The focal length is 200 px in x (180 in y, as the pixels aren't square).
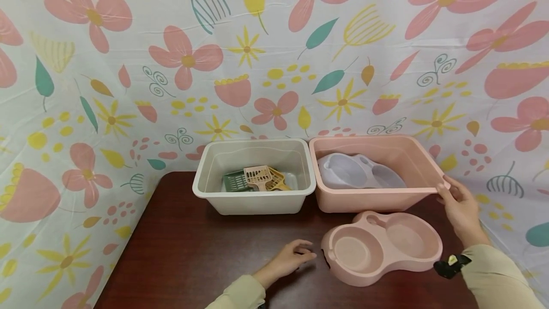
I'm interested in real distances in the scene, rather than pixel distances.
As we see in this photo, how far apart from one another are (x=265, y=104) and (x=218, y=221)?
437mm

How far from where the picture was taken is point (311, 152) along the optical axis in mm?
598

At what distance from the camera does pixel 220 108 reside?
21.49 inches

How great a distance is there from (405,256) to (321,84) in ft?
1.692

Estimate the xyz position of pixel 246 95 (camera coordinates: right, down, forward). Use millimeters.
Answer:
(-50, -166, 514)

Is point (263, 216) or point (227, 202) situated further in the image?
point (263, 216)

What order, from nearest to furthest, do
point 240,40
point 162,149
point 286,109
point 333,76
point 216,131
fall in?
point 240,40 < point 333,76 < point 286,109 < point 216,131 < point 162,149

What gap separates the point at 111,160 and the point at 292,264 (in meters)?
0.526

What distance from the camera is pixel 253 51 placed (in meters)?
0.420

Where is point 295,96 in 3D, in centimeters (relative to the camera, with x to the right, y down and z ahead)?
(7.3, -16.5, 52.1)

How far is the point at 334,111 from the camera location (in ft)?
1.847

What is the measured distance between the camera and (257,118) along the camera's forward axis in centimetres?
59.1

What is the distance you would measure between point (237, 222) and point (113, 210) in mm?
335

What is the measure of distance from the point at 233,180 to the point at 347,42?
57.6 centimetres

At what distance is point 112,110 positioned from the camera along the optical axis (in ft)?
1.762

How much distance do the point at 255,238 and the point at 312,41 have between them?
577mm

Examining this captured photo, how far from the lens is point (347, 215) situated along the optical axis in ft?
2.073

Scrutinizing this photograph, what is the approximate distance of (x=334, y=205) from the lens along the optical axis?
1.943 feet

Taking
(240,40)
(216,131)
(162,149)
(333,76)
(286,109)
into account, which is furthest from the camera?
(162,149)

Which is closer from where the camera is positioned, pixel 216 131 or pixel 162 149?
pixel 216 131

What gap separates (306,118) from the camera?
58.6 centimetres

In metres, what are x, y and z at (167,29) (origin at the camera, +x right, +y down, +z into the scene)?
(-0.186, -0.260, 0.382)

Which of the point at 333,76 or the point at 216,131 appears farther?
the point at 216,131
